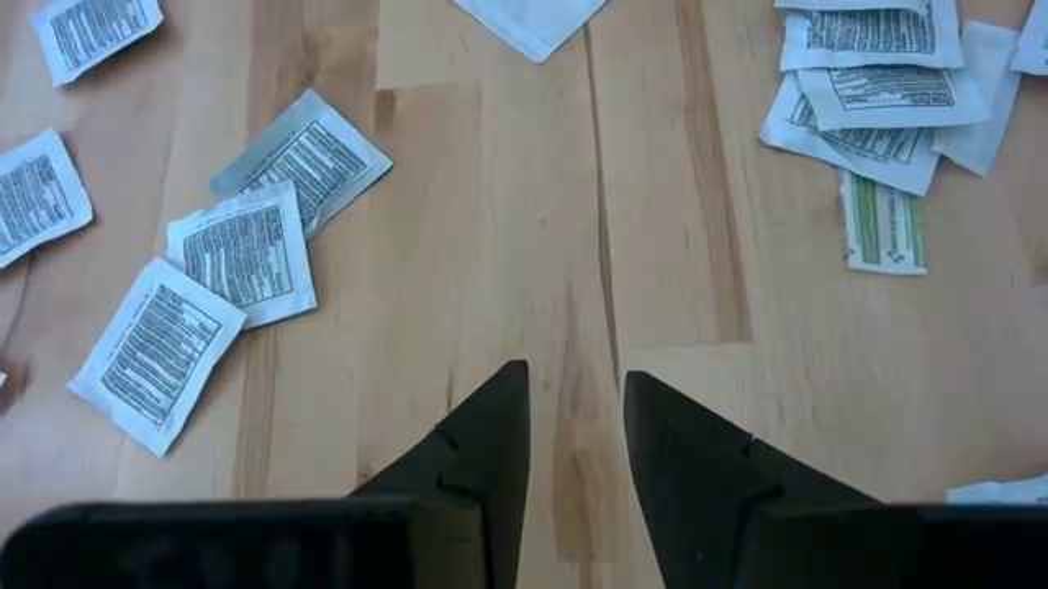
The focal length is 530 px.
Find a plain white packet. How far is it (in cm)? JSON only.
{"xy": [172, 329], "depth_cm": 19.1}
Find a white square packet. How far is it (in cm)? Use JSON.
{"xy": [835, 38], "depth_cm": 18.7}
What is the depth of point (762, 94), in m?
0.191
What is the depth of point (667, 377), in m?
0.169
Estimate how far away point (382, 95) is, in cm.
21.1
